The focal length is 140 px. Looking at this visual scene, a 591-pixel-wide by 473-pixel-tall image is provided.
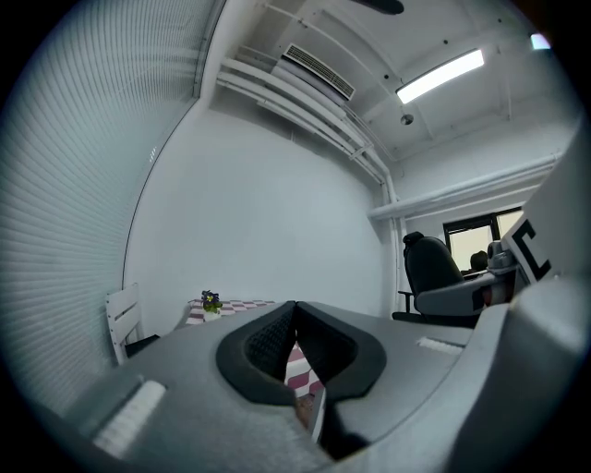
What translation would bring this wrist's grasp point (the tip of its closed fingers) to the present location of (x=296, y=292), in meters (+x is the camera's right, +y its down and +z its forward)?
(0.003, 0.498, 1.185)

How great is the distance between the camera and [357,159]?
188.8cm

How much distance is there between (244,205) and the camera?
1.153 m

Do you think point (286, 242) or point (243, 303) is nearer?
point (243, 303)

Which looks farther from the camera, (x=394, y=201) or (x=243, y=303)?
(x=394, y=201)

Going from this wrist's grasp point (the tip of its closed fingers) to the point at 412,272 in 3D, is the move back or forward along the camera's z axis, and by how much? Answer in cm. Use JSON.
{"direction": "forward", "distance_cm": 3.9}

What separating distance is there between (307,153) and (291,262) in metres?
1.424

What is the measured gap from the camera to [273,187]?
1338 mm

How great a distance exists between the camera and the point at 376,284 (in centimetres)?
212.7

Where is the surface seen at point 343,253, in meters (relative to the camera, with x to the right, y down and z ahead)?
(0.629, 0.234, 1.753)

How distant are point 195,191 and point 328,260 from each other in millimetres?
1484

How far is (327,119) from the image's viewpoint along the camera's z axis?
1.383 meters

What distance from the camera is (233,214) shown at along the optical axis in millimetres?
1089

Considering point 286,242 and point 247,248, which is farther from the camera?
point 286,242

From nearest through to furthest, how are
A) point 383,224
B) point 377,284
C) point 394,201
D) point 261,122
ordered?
point 261,122 < point 394,201 < point 377,284 < point 383,224

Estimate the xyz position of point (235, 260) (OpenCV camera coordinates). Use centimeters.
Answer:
(-47.9, 20.0, 104.2)

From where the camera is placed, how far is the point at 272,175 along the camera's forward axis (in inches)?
53.43

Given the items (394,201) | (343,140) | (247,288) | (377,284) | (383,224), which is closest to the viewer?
(247,288)

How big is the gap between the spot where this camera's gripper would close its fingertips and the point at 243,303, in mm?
1032

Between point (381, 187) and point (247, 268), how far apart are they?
2.620 metres

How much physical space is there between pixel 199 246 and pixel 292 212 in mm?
898

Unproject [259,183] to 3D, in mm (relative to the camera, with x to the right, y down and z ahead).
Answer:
(-342, -501, 1264)

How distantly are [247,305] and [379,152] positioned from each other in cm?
297.5

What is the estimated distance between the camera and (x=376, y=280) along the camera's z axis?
213.6cm

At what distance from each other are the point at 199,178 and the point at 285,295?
4.137ft

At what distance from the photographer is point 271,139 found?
1.422 m

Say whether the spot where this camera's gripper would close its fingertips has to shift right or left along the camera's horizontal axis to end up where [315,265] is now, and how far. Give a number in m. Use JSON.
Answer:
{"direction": "right", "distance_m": 0.202}
